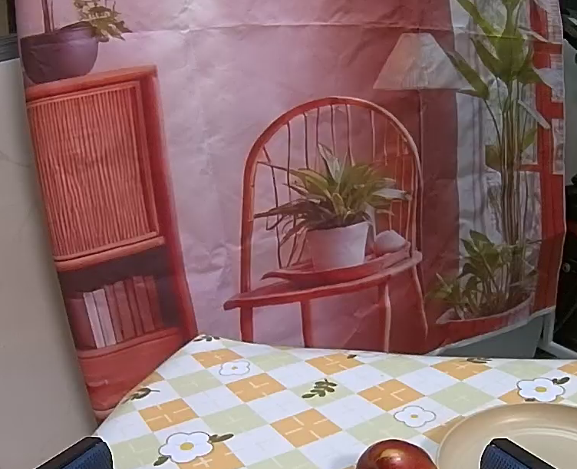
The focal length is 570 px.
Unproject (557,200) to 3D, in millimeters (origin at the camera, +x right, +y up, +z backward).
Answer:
(716, 106, -1422)

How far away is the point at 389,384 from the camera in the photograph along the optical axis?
64.6cm

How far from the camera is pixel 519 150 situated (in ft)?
4.383

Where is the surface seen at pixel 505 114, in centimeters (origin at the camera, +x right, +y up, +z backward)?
(51.5, 29.8, -129.5)

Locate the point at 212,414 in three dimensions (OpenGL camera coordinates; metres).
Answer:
(-0.085, -0.199, -0.614)

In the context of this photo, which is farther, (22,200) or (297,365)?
(22,200)

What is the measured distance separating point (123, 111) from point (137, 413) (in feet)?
1.644

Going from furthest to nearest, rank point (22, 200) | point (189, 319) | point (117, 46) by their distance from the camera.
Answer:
point (22, 200), point (189, 319), point (117, 46)

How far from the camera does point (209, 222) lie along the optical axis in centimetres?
100.9

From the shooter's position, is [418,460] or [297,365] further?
[297,365]

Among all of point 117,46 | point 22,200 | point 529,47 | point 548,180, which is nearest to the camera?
point 117,46

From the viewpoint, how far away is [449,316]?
132.7 centimetres

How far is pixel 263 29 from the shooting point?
38.90 inches

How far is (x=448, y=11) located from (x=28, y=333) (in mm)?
1156

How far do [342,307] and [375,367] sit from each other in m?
0.479

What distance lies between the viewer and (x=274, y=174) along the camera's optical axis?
1.053 metres

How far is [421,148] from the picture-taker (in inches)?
47.15

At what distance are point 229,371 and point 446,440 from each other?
320mm

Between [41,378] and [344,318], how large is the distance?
0.694m

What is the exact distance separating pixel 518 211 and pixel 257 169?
714 millimetres

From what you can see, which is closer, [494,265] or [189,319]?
[189,319]

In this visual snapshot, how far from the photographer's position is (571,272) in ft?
5.035

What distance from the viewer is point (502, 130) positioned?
1.298 metres
